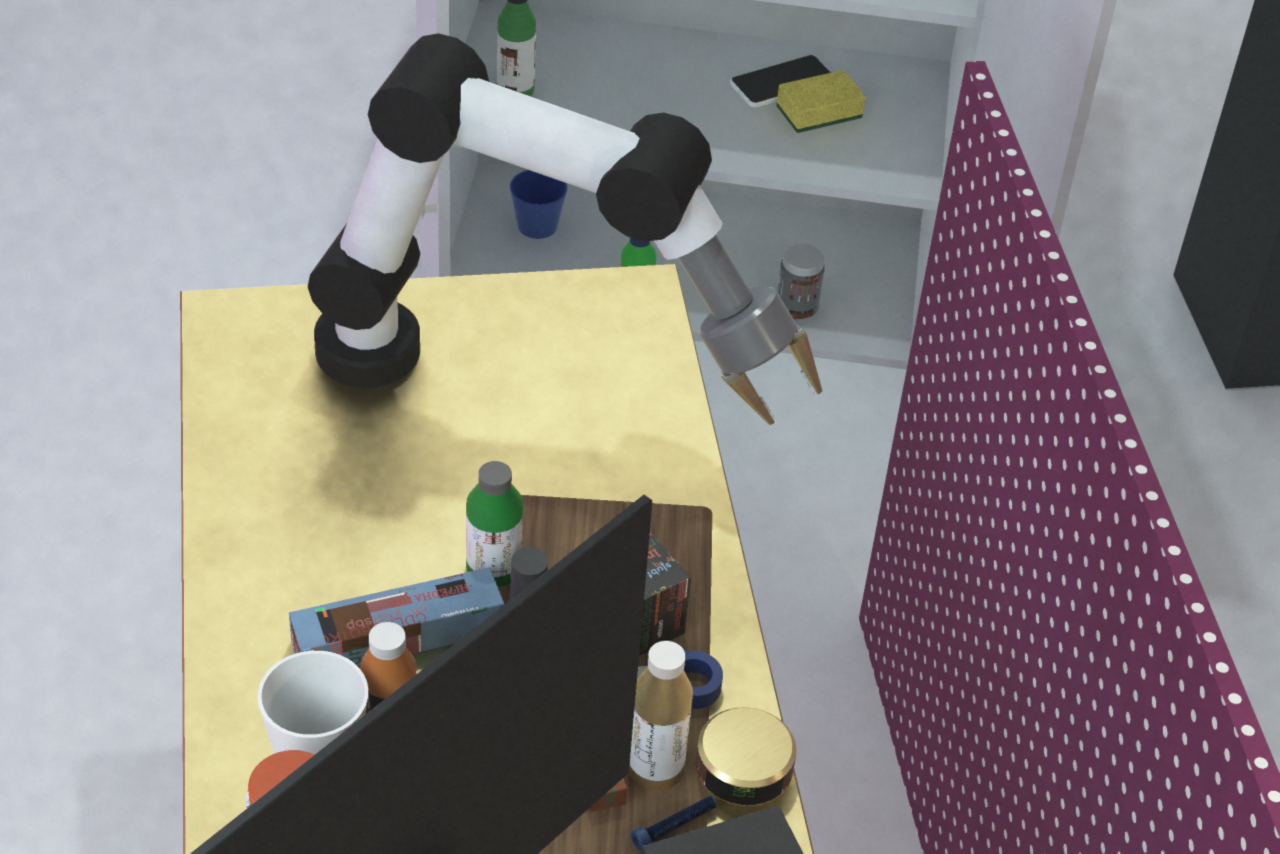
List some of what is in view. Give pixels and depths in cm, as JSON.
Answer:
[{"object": "bottle", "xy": [661, 719], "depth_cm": 188.1}, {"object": "box", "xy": [408, 606], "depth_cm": 202.8}]

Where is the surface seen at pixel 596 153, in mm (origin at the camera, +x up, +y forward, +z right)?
(245, 2035, -39)

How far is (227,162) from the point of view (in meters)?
3.516

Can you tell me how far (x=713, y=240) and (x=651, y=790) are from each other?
0.503 m

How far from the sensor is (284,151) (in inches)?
139.47

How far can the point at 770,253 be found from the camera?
341.1cm

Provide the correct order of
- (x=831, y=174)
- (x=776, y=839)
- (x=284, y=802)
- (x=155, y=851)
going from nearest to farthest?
(x=284, y=802) < (x=776, y=839) < (x=155, y=851) < (x=831, y=174)

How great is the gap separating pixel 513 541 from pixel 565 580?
0.552 metres

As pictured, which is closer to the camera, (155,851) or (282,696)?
(282,696)

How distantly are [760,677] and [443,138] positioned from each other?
56.0 centimetres

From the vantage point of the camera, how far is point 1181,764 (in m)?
1.843

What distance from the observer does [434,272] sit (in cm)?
290.3

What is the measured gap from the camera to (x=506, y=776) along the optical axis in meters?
1.611

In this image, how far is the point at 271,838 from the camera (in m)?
1.391

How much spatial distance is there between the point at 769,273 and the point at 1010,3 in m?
0.759

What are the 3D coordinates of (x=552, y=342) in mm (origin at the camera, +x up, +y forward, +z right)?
(87, 2340, -90)

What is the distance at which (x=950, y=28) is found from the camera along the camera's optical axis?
127.31 inches

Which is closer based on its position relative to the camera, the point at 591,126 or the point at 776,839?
the point at 776,839
